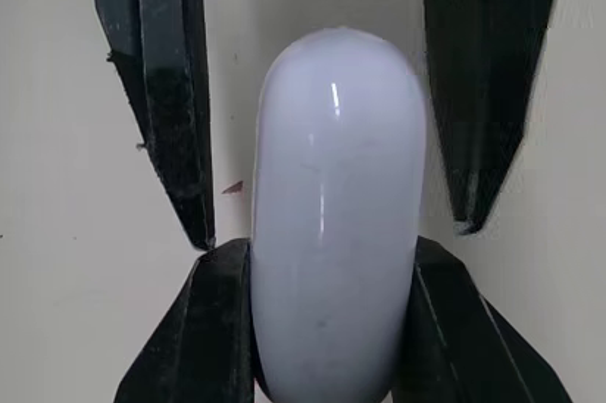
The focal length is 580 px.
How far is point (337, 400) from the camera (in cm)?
7.3
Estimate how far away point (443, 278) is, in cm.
7.2
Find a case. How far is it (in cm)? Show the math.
Pixel: (340, 134)
Edge pixels: (252, 220), (418, 230)
Apparent size = √((418 − 252)² + (230 − 220)²) = 166 px
Real size ≈ 2.1 cm
Depth = focal length × real size ÷ apparent size = 580 × 2.1 ÷ 166 = 7.3 cm
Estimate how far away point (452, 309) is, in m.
0.068
